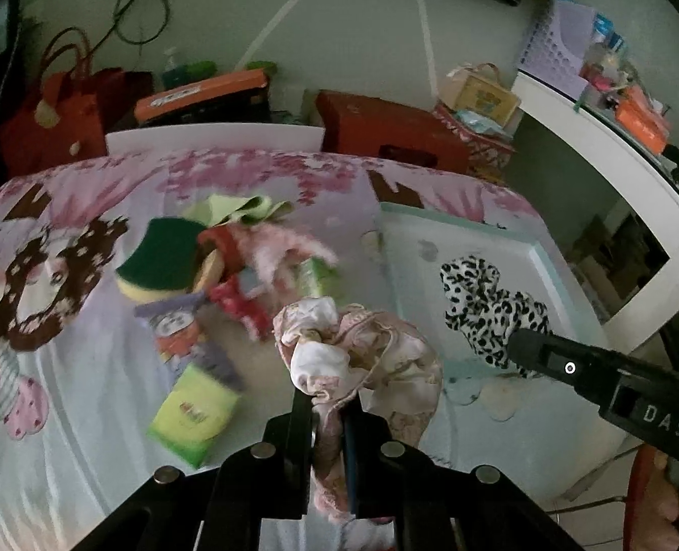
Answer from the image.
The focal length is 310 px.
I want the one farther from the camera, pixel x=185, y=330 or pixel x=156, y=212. Pixel x=156, y=212
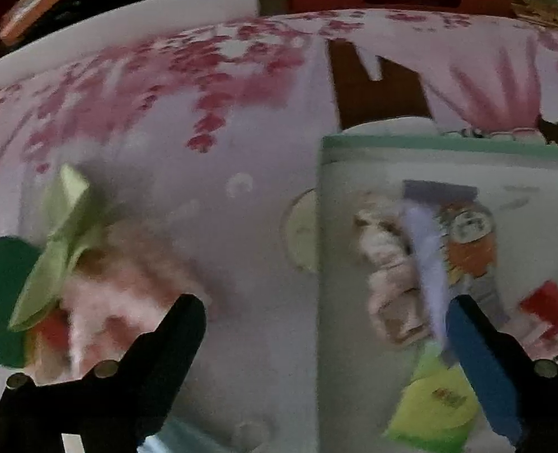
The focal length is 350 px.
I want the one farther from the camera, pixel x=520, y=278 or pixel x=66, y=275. Pixel x=520, y=278
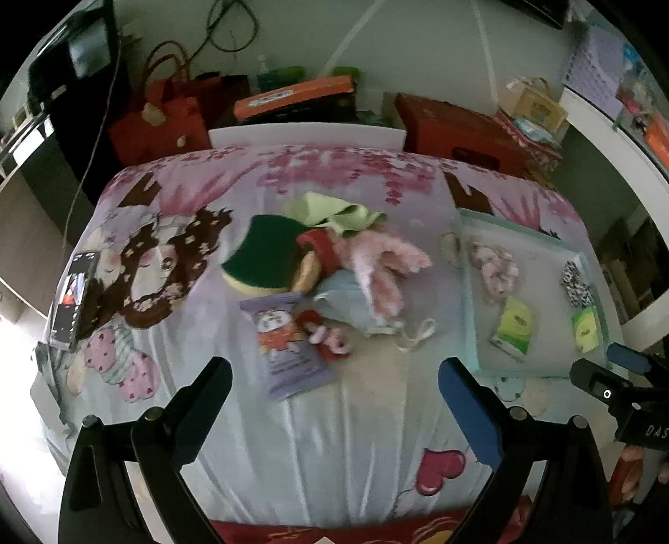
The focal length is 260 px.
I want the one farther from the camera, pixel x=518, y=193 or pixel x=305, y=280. Pixel x=518, y=193
